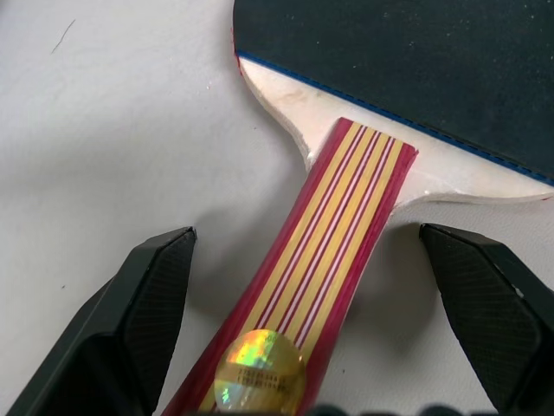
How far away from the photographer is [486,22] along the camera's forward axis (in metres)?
0.12

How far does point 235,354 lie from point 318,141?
0.219ft

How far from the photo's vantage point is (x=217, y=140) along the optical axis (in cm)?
12.7

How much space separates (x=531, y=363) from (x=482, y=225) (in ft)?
0.19

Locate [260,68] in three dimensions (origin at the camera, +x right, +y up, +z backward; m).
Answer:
(-0.004, 0.049, -0.118)

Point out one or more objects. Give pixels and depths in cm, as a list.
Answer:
- table tennis paddle [408, 61]: 11.7 cm

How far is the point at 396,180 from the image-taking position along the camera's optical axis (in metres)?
0.10

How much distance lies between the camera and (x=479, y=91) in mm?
113

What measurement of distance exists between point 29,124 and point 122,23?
0.198 ft

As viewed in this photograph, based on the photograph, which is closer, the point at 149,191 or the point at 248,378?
the point at 248,378

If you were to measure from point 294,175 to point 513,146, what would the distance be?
7.0 centimetres

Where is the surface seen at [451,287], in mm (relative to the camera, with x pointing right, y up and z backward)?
(45, -20, -85)

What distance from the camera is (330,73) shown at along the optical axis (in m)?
0.12

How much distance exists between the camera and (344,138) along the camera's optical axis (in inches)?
4.06

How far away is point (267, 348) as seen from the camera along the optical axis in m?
0.07

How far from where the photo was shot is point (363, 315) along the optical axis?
0.321 feet

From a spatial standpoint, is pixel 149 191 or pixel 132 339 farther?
pixel 149 191
